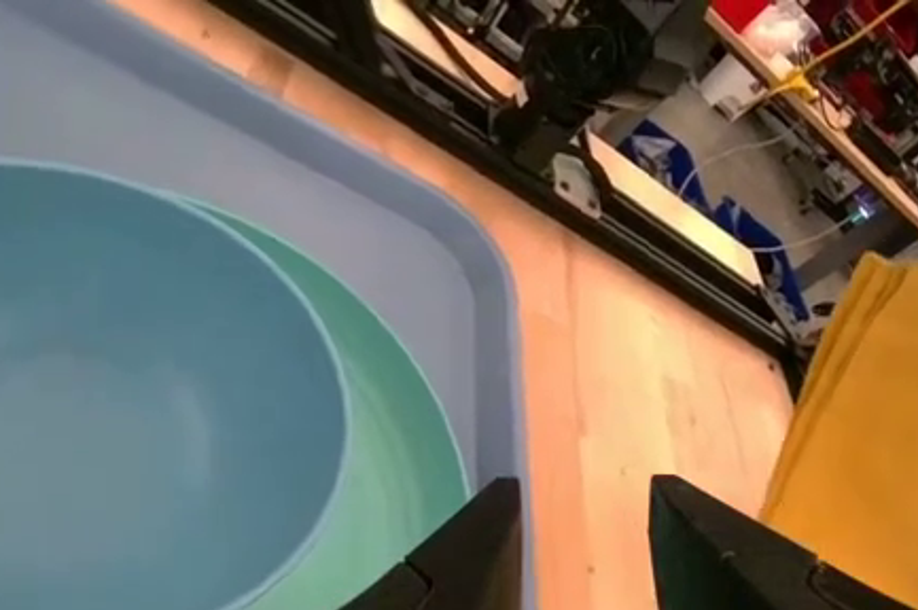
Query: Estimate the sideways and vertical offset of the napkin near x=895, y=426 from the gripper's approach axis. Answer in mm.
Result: Right 213 millimetres; down 109 millimetres
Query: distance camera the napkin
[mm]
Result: About 403 millimetres
